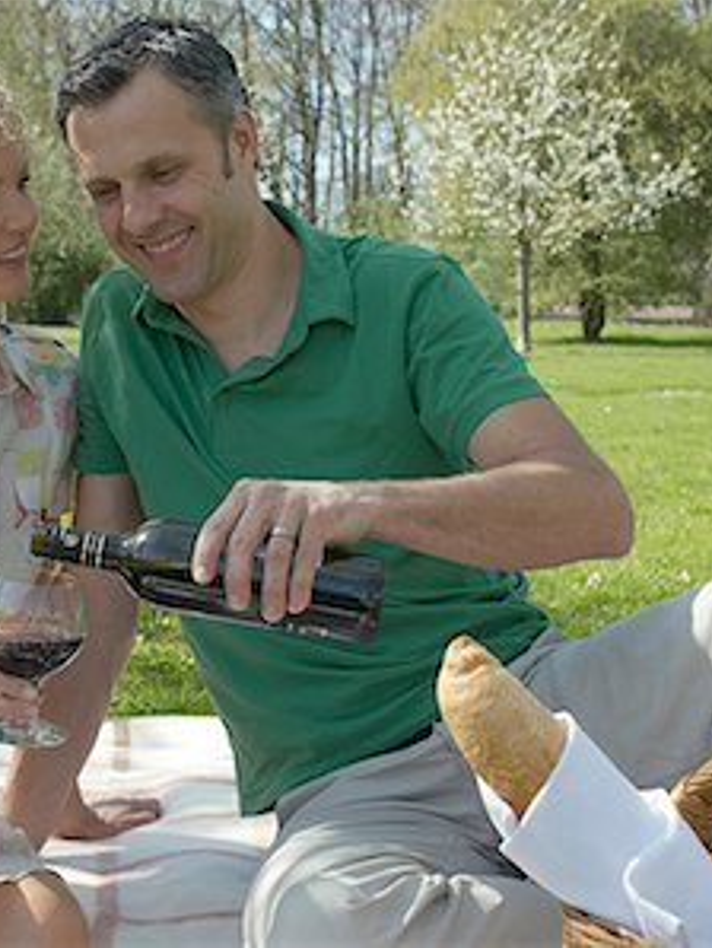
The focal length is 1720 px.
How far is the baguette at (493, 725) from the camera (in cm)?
187.4
